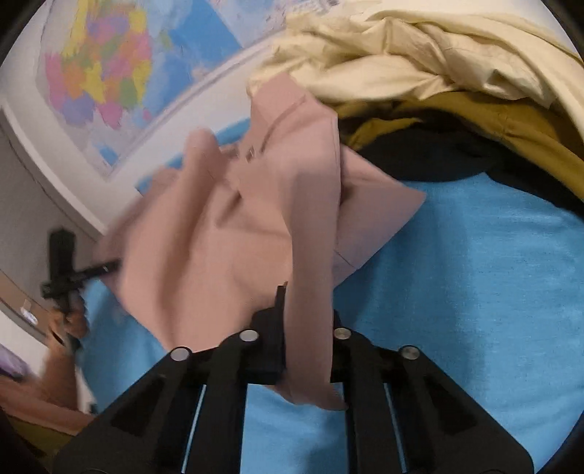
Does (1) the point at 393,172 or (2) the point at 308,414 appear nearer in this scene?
(2) the point at 308,414

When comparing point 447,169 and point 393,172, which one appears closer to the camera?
point 447,169

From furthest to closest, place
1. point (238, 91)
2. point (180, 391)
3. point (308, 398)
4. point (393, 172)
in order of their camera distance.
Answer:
point (238, 91), point (393, 172), point (308, 398), point (180, 391)

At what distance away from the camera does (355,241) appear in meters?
0.11

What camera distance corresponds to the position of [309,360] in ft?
0.24

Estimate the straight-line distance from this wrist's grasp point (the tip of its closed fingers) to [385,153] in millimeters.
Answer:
127

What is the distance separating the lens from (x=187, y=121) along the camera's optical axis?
0.33m

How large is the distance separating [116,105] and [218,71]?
0.30 metres

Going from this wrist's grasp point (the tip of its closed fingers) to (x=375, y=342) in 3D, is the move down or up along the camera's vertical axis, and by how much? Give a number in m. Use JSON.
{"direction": "down", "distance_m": 0.023}

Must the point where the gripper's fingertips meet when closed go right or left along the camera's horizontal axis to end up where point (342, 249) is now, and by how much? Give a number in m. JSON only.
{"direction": "right", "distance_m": 0.025}

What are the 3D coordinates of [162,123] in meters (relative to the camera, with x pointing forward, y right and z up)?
(0.347, -0.247, 0.219)

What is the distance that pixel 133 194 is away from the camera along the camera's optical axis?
61.6 cm

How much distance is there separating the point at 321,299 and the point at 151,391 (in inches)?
2.73

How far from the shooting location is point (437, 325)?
9.6 cm

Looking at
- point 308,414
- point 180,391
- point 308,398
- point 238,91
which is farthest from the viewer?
point 238,91

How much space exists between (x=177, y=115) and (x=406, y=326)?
17.12 inches

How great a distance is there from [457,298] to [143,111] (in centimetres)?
53.7

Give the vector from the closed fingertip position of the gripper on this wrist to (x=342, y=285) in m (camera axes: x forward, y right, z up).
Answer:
(0.012, 0.033, 0.005)

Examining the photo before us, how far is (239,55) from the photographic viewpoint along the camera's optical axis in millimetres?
216

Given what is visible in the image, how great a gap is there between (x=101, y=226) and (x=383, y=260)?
158.3 centimetres

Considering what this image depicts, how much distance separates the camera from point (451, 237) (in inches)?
4.65

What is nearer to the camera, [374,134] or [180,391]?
[180,391]

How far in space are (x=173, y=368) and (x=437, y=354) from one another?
0.393 ft

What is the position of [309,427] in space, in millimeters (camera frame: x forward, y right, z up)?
(92, 11, -107)

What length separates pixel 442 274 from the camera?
0.11 meters

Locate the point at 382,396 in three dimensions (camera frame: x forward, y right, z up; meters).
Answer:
(0.046, 0.025, -0.044)

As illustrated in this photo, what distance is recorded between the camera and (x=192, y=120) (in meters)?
0.33
